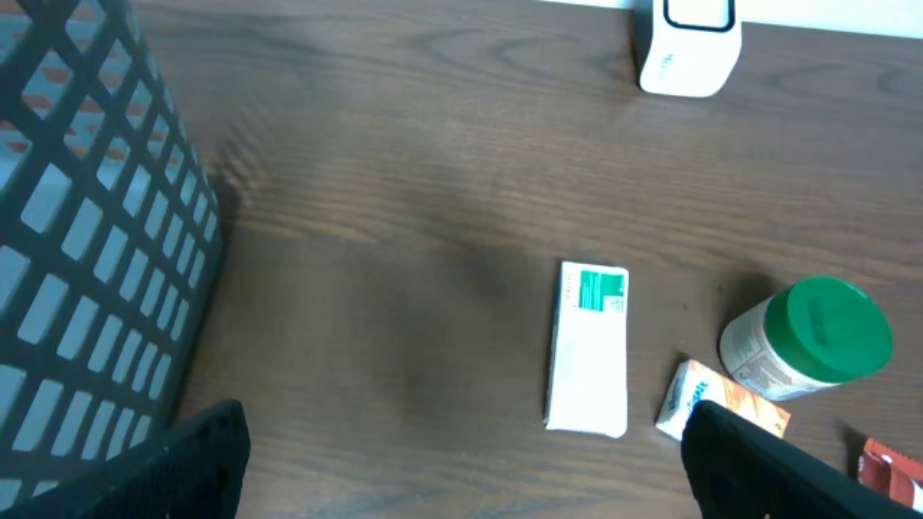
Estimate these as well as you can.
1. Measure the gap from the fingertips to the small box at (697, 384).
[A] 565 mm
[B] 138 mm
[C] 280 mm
C
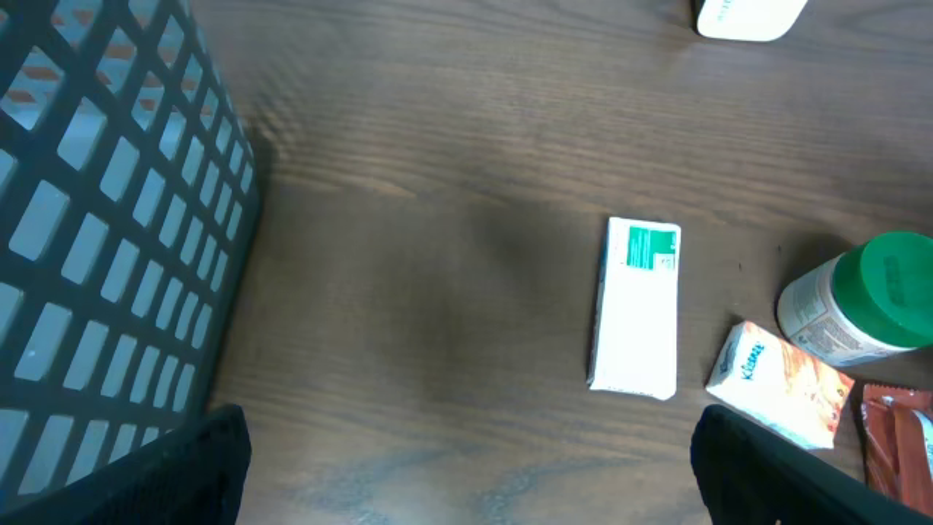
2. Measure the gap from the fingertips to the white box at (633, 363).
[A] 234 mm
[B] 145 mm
A
